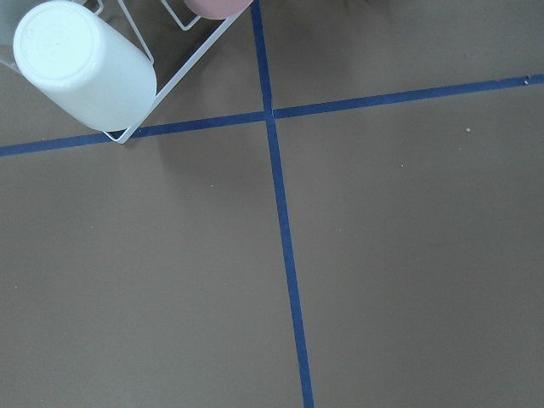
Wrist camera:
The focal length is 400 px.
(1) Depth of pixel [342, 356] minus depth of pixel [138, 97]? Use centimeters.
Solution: Approx. 10.0 centimetres.
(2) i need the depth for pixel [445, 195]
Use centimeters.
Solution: Approx. 40.0 centimetres.
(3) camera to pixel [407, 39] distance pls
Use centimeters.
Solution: Approx. 40.3 centimetres.
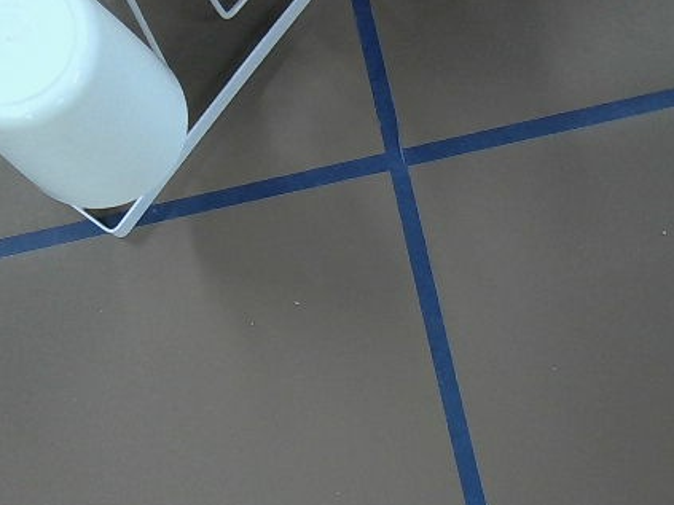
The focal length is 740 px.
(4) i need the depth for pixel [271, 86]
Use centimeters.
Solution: Approx. 40.8 centimetres.
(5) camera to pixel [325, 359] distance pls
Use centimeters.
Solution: Approx. 38.2 centimetres.
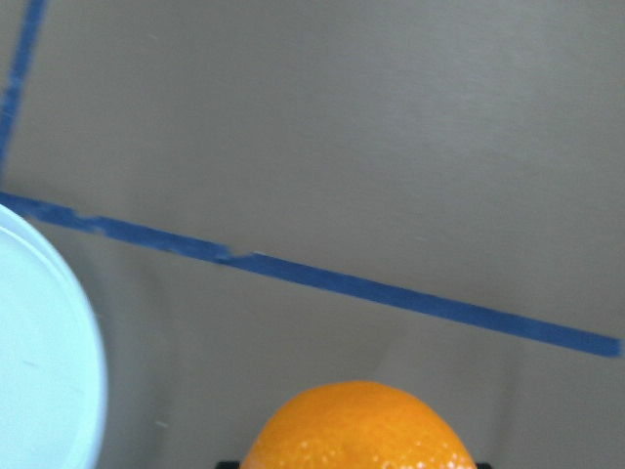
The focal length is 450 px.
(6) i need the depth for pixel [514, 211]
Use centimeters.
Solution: Approx. 22.4 centimetres.
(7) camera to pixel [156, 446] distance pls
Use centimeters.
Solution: Approx. 21.7 centimetres.
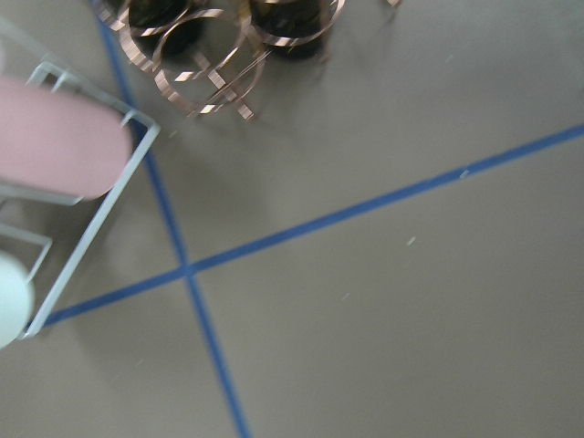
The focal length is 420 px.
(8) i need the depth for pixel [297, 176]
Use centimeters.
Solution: Approx. 38.5 centimetres.
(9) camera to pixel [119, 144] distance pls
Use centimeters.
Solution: Approx. 32.1 centimetres.
